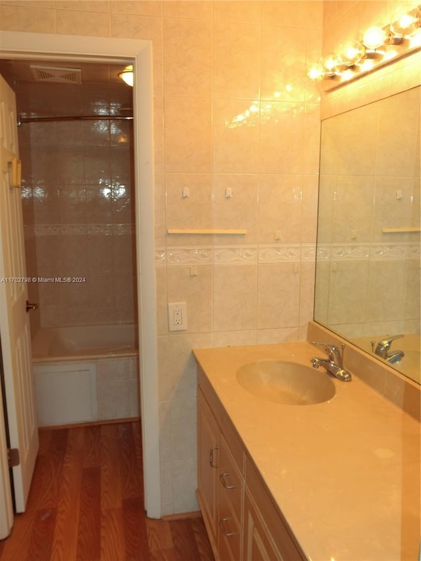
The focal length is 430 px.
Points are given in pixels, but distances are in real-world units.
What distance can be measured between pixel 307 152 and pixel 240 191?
365 mm

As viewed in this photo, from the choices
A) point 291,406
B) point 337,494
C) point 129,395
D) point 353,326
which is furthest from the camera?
point 129,395

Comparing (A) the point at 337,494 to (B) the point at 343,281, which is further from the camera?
(B) the point at 343,281

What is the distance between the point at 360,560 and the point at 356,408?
63 cm

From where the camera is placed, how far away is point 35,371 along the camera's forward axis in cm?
296

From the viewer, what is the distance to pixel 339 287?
1884 millimetres

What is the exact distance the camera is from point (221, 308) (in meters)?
2.00

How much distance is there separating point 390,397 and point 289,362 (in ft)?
1.55

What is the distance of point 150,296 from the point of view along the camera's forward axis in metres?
1.91

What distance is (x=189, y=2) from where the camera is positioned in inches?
69.1

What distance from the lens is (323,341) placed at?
196 cm

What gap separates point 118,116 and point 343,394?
3016 mm

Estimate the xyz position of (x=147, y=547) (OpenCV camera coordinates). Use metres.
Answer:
(-0.29, 1.23, 1.97)

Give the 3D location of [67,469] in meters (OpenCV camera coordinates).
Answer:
(-0.86, 1.13, 2.56)

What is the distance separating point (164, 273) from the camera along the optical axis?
6.28 feet

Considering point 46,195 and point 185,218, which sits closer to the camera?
point 185,218

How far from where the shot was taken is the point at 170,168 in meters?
1.84

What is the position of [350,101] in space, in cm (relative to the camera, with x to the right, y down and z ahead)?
(57, -72, 173)

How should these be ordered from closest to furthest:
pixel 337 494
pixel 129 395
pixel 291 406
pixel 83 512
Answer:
pixel 337 494 → pixel 291 406 → pixel 83 512 → pixel 129 395

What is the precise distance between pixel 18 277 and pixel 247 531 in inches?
65.0

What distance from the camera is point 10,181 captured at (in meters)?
2.15

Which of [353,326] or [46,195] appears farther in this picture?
[46,195]

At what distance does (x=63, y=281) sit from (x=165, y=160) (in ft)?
7.40
